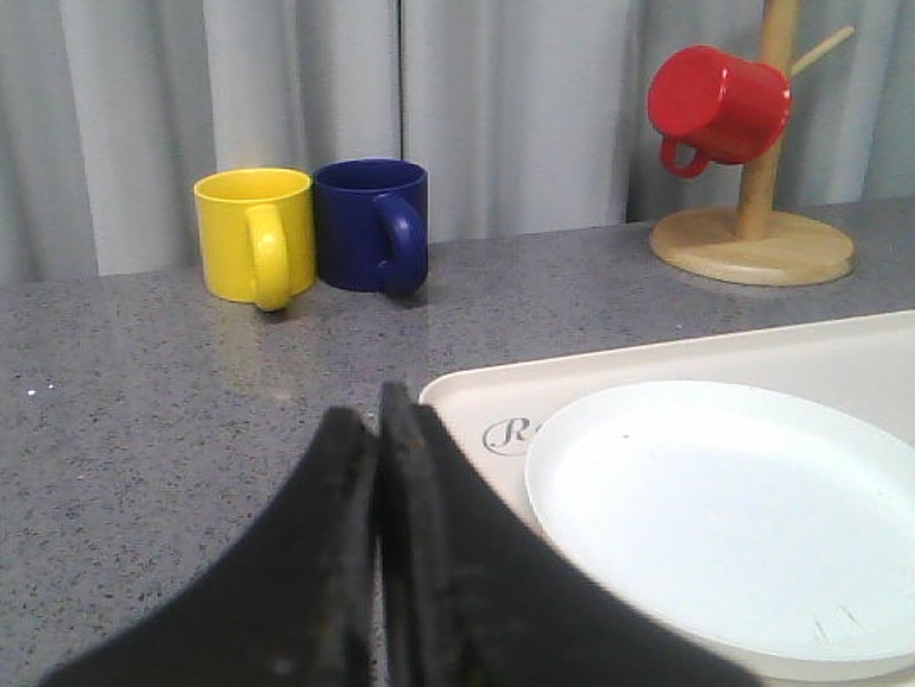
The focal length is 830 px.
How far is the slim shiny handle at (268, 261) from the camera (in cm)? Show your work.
Real size ≈ 7.5 cm
Endpoints: (263, 205), (274, 311)
Size in pixels = √((274 - 263)² + (311 - 205)²) = 107 px
Distance from the camera = focal length · real size / size in pixels = 830 · 7.5 / 107 = 58.2 cm
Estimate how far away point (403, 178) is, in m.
0.660
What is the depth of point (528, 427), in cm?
45.1
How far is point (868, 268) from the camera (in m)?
0.630
